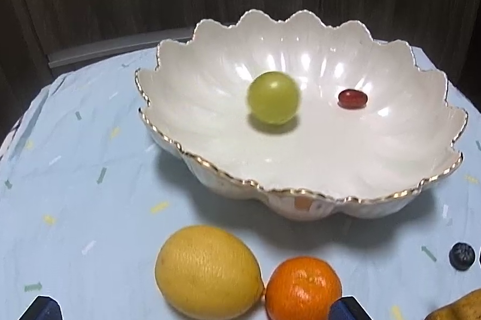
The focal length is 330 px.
In this picture, the yellow lemon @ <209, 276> is positioned, with respect to the light blue speckled cloth @ <85, 200>, to the right.
The photo shows the light blue speckled cloth @ <85, 200>, relative to the green round fruit @ <273, 94>, on the left.
In distance from the camera, the yellow lemon compared with the light blue speckled cloth @ <85, 200> is closer.
the depth move for the yellow lemon to reach the green round fruit @ <273, 94>, relative to the camera, is farther
In image terms, the vertical direction the yellow lemon must move to reach the green round fruit @ <273, 94> is up.
Sliding the light blue speckled cloth @ <85, 200> over to the yellow lemon would move it in the image in this vertical direction: down.
